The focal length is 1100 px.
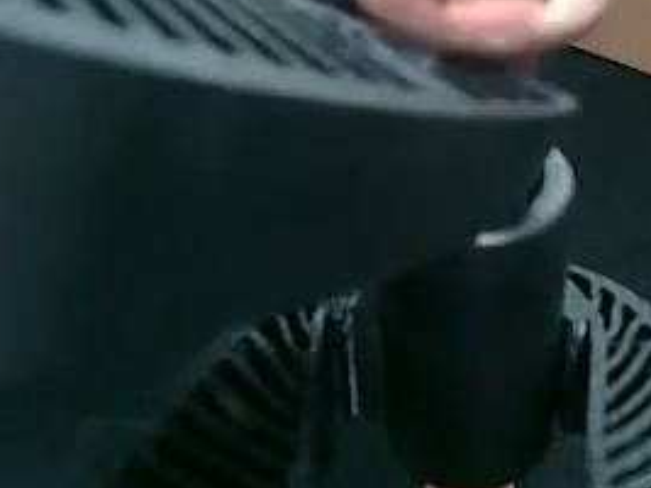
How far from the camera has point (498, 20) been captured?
88 mm

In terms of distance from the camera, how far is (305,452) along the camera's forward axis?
0.10 meters

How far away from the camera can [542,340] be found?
11.5cm

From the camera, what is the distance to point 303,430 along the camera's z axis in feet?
0.34

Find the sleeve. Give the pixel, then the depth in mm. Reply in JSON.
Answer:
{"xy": [459, 350], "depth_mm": 113}

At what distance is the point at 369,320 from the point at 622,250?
6.93 inches

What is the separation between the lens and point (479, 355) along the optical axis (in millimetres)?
113

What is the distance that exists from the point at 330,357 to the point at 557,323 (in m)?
0.02

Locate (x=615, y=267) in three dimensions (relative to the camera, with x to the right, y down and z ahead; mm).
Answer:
(73, 7, 277)

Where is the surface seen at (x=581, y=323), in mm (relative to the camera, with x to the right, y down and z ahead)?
(27, 9, 117)

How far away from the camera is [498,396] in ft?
0.39

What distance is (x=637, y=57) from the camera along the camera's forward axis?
326 mm

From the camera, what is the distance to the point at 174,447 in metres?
0.10
